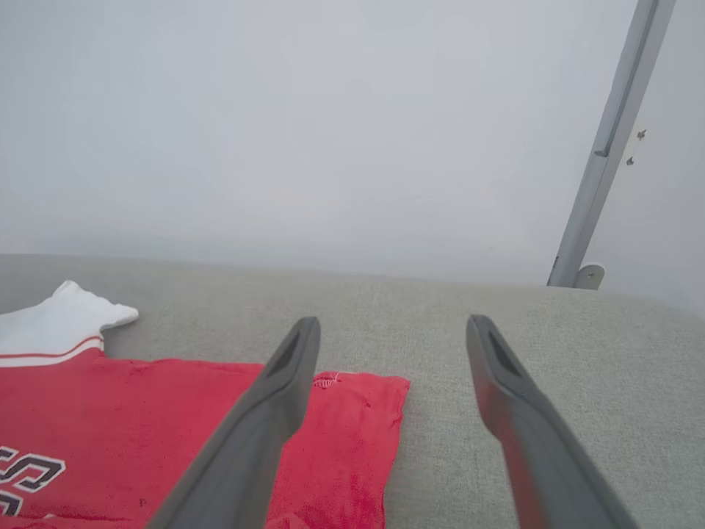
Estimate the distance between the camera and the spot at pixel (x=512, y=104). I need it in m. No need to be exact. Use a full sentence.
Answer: In camera coordinates, the spot at pixel (x=512, y=104) has a depth of 0.45 m.
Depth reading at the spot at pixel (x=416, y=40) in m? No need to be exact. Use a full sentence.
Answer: The spot at pixel (x=416, y=40) lies at roughly 0.43 m from the camera.
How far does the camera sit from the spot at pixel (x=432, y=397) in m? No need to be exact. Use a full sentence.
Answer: The spot at pixel (x=432, y=397) appears at a camera distance of 0.28 m.
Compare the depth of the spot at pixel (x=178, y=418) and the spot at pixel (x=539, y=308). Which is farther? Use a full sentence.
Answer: Of the spot at pixel (x=178, y=418) and the spot at pixel (x=539, y=308), the more distant from the viewpoint is the spot at pixel (x=539, y=308).
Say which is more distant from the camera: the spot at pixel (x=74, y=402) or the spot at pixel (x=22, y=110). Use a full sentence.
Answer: Of the spot at pixel (x=74, y=402) and the spot at pixel (x=22, y=110), the camera is farther from the spot at pixel (x=22, y=110).
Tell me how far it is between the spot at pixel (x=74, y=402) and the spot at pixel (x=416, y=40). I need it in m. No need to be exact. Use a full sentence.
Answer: The spot at pixel (x=74, y=402) and the spot at pixel (x=416, y=40) are 0.50 m apart.
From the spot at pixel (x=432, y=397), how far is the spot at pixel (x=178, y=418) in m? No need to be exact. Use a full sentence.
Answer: The Euclidean distance from the spot at pixel (x=432, y=397) to the spot at pixel (x=178, y=418) measures 0.19 m.
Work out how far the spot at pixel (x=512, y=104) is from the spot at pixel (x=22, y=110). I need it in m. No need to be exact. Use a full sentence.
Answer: distance from the spot at pixel (x=512, y=104) to the spot at pixel (x=22, y=110) is roughly 0.70 m
